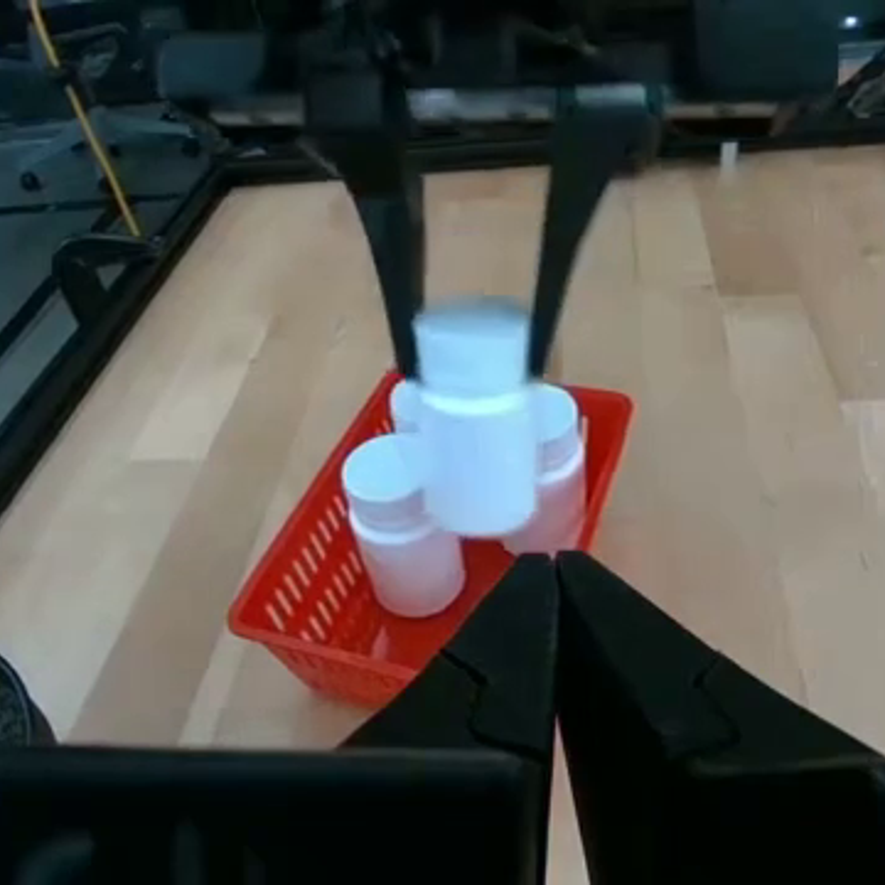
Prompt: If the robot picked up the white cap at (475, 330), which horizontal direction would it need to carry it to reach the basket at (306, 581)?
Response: Left

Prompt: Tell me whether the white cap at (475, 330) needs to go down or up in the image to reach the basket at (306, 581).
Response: Down

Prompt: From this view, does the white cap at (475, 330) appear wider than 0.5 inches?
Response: Yes

